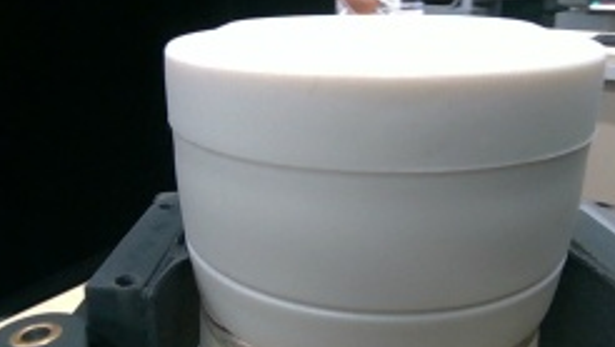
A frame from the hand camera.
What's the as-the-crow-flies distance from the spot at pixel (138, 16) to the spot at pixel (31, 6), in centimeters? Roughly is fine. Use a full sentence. Measured point to point, the spot at pixel (138, 16) and the spot at pixel (31, 6) are 29 centimeters apart.
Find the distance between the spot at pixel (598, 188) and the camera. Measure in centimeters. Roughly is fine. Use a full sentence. The spot at pixel (598, 188) appears at a camera distance of 170 centimeters.
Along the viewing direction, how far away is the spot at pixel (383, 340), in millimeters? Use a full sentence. The spot at pixel (383, 340) has a depth from the camera of 67 millimeters.
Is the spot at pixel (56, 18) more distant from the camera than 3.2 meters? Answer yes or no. No
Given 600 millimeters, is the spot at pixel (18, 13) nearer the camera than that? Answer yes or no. No
